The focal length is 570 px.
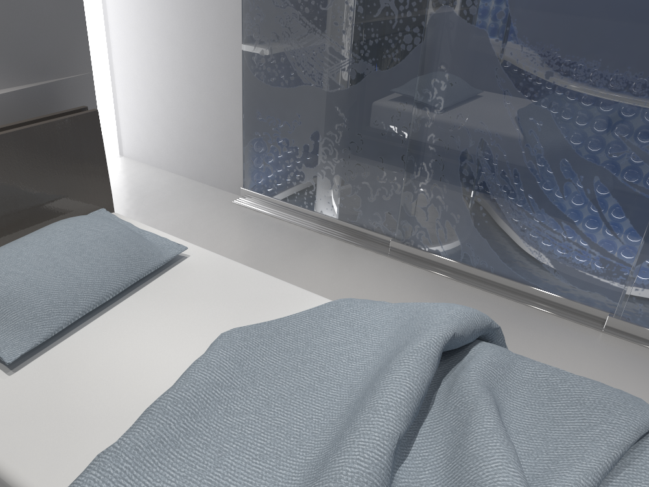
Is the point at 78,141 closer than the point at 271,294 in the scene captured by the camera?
No

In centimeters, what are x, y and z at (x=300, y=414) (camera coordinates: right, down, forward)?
(-6, 41, 138)

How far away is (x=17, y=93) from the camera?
207 centimetres

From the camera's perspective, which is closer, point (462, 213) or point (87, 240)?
point (87, 240)

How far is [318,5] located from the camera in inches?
108

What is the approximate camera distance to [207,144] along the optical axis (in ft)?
11.5

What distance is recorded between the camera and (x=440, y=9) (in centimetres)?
241

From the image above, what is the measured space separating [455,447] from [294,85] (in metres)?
2.18

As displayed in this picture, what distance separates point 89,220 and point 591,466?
1.61m

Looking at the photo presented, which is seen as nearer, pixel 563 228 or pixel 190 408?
pixel 190 408

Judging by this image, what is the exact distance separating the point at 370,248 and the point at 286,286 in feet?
3.93

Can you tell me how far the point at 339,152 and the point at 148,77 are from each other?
1.41 m

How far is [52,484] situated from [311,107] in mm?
2201

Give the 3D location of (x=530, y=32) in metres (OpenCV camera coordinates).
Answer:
(0.81, -0.83, 2.27)

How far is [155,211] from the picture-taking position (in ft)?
10.7

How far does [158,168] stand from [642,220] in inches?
112

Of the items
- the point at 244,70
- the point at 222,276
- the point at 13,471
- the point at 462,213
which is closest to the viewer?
the point at 13,471

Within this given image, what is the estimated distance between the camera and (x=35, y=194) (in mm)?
2042

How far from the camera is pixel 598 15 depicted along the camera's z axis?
2.12 metres

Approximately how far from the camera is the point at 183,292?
1.85m

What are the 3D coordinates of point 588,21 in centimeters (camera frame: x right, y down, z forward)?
(98, -83, 215)

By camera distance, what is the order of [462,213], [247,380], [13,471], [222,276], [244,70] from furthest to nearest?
1. [244,70]
2. [462,213]
3. [222,276]
4. [247,380]
5. [13,471]

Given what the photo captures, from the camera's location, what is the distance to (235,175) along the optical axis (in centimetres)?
348
